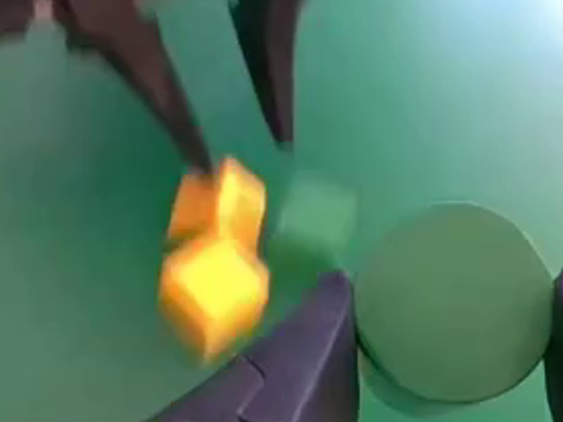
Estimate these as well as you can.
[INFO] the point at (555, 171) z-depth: 360 millimetres.
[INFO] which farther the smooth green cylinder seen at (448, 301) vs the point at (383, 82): The point at (383, 82).
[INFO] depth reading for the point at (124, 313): 281 millimetres.
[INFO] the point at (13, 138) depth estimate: 316 millimetres.
